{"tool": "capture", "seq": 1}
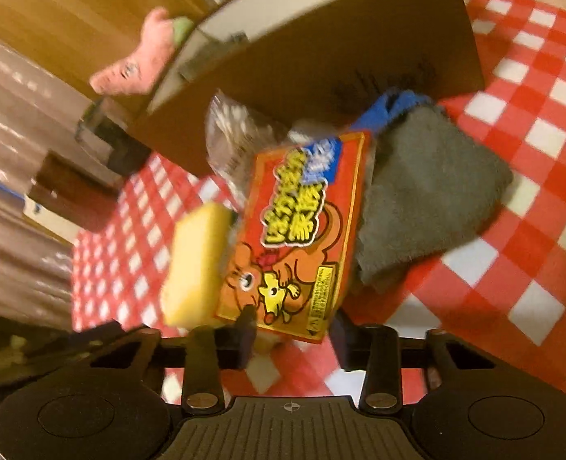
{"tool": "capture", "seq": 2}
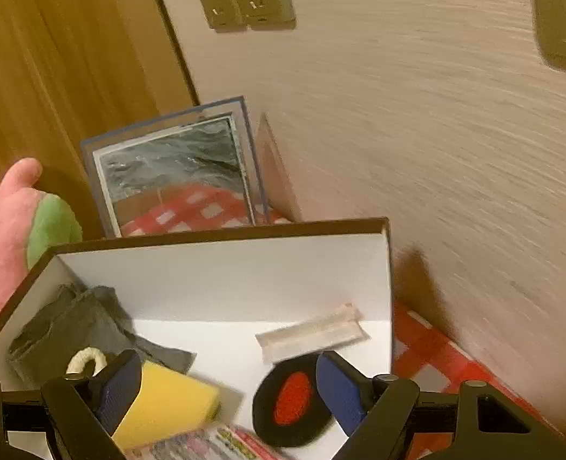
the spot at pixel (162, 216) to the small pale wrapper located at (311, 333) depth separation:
16.6 centimetres.
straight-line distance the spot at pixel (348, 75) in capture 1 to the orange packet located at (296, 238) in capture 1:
13.2 centimetres.
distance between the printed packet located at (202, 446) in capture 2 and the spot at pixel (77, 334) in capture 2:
19.1 centimetres.
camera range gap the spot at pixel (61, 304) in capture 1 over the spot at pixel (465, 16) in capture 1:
141.5 centimetres.
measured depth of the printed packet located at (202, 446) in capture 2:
25.3 centimetres.
